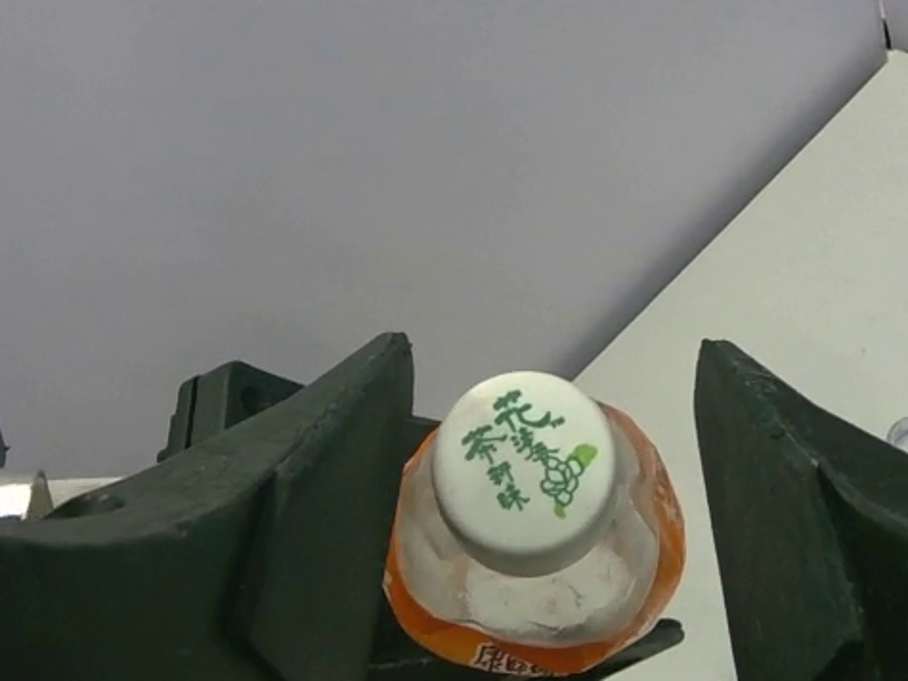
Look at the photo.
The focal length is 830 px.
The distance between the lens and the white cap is 13.1 cm.
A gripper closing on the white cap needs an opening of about 2.9 cm.
